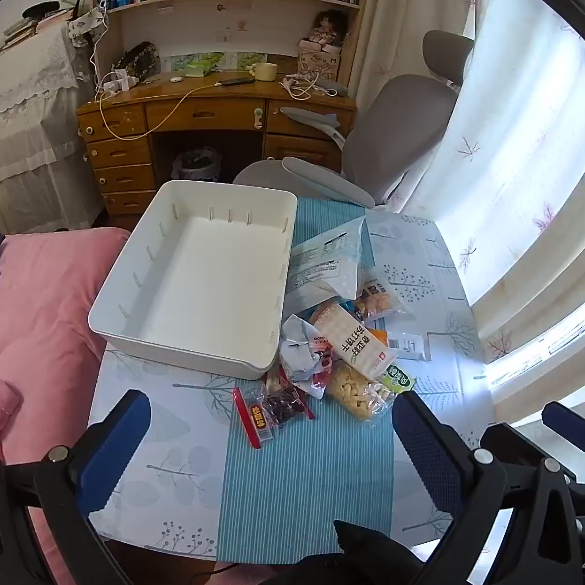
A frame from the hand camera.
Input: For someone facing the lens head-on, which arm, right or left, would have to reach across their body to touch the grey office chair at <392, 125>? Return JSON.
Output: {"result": "right"}
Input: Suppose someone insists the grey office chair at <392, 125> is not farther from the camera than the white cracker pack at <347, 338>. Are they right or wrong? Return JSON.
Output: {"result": "wrong"}
